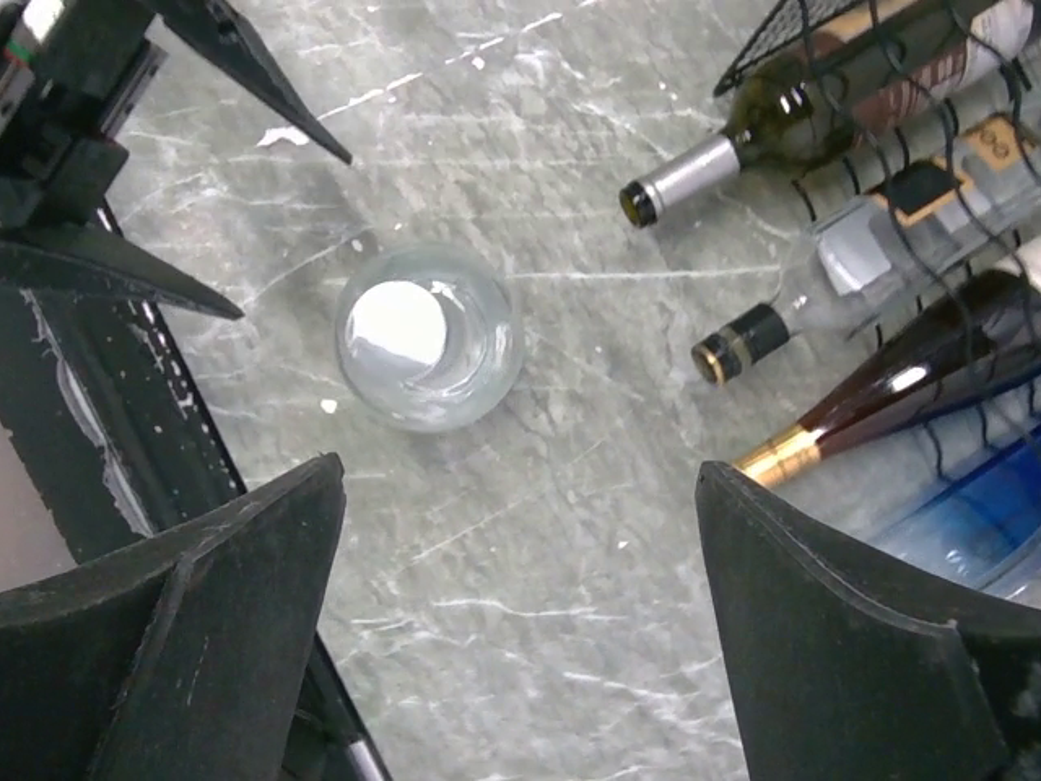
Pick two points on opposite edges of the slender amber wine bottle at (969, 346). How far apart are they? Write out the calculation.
Real size ≈ 6.6 cm
Edges: (944, 299), (995, 393)
Size in pixels = sqrt((995 - 944)^2 + (393 - 299)^2) = 107 px
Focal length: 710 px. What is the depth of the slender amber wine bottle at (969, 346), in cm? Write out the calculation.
Distance = focal length * real size / size in pixels = 710 * 6.6 / 107 = 43.8 cm
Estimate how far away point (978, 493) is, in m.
0.429
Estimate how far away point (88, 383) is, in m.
0.451
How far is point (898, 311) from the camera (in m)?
0.477
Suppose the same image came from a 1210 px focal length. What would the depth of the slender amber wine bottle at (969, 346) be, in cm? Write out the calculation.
Distance = focal length * real size / size in pixels = 1210 * 6.6 / 107 = 74.6 cm
